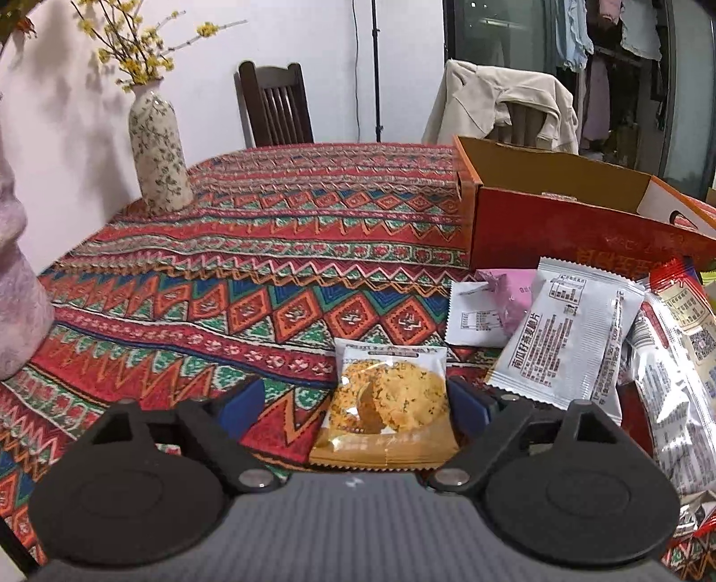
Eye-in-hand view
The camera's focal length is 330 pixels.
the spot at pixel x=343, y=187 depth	42 centimeters
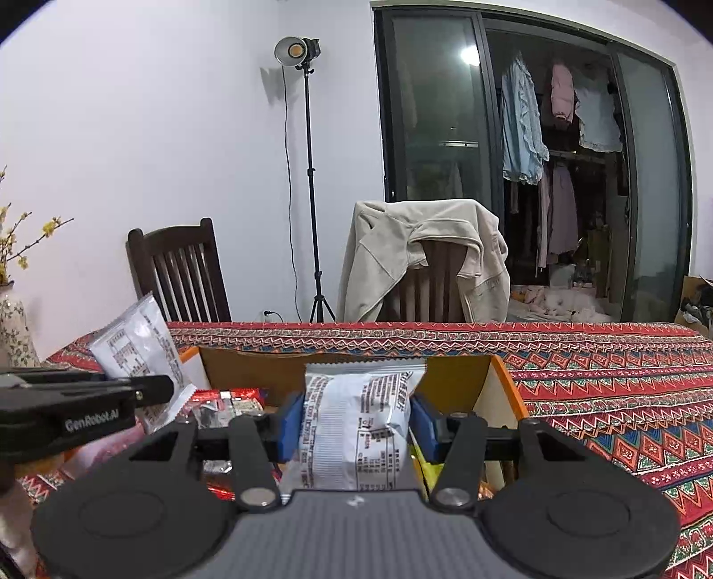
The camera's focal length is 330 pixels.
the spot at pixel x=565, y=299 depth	272 centimeters
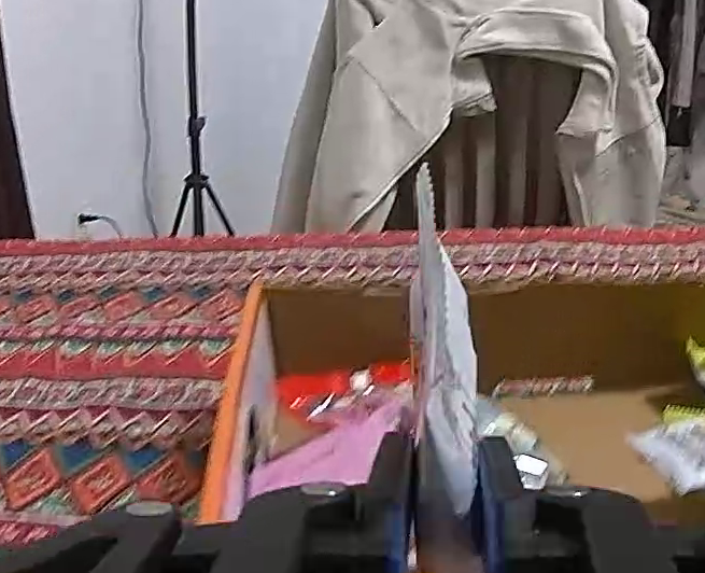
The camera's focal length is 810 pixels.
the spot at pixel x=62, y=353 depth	50 centimeters
